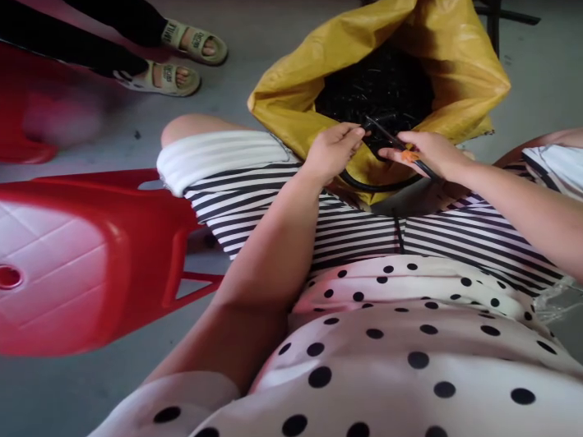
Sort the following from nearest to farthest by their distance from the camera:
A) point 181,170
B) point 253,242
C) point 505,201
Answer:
1. point 505,201
2. point 253,242
3. point 181,170

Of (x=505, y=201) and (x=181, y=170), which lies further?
(x=181, y=170)

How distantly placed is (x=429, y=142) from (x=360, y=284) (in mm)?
246

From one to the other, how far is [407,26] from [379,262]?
0.659 m

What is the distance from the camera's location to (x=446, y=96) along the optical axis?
18.78 inches

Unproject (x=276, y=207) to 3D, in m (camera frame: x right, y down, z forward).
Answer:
(-0.015, -0.019, 0.350)

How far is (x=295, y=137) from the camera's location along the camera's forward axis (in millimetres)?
459

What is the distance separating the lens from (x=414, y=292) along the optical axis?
0.258 m

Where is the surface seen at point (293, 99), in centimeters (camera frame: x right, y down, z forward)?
(0.1, -30.0, 49.1)

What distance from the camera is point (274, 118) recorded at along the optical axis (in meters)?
0.448

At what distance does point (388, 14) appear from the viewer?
37.9cm

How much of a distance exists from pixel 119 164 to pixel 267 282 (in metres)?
0.886

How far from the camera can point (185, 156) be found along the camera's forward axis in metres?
0.394

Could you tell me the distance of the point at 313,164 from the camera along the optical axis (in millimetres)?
344

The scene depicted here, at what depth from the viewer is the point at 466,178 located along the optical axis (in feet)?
0.893

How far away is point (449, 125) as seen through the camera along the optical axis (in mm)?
366

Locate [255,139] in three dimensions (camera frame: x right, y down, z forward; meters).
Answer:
(-0.049, -0.150, 0.390)

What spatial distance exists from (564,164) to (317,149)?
1.030ft

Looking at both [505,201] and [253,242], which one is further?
[253,242]

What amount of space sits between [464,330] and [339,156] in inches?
10.96

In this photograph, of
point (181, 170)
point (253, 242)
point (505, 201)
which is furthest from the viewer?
point (181, 170)

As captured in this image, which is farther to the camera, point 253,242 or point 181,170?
point 181,170

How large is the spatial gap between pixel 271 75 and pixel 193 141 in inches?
7.72
